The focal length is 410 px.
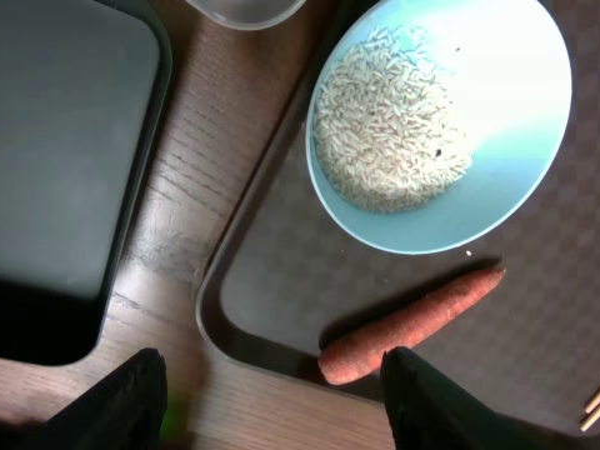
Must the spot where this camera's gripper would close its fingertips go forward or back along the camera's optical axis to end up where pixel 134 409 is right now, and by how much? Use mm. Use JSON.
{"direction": "back", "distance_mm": 17}

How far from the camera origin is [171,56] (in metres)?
0.192

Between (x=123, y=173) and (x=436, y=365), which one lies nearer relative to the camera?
(x=123, y=173)

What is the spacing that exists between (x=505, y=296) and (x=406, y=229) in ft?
0.402

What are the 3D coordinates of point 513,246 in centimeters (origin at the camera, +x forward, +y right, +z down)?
(27.4, 13.8, 1.4)

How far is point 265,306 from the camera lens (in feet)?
0.845

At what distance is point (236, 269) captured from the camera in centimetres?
24.3

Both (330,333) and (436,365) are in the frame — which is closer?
(330,333)

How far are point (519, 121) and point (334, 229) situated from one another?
0.109m

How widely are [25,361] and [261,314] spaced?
0.137 m

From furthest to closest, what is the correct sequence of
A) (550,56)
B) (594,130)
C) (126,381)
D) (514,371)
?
1. (514,371)
2. (594,130)
3. (550,56)
4. (126,381)

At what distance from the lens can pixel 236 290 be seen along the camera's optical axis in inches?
9.80

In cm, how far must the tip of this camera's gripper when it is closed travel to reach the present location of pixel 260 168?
14.1

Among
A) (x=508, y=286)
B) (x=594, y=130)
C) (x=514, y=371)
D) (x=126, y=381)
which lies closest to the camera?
(x=126, y=381)

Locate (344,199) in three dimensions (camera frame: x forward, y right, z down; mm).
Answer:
(213, 22, -13)

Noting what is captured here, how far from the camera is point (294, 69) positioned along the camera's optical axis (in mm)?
206

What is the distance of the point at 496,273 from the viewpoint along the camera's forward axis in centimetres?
26.7

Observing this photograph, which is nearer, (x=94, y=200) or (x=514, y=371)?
(x=94, y=200)

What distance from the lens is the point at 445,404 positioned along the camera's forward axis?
67mm

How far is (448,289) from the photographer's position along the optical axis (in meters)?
0.265

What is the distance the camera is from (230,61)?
0.199m

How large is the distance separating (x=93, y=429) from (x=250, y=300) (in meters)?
0.194

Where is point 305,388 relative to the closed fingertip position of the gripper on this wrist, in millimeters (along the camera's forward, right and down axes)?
(201, 12, 85)

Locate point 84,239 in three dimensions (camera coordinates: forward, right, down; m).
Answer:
(0.218, -0.121, 0.008)

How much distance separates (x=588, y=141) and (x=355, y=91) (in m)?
0.153

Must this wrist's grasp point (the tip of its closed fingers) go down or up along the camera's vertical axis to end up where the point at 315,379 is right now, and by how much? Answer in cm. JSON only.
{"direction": "down", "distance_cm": 7.1}

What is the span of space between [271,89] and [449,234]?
11.7 cm
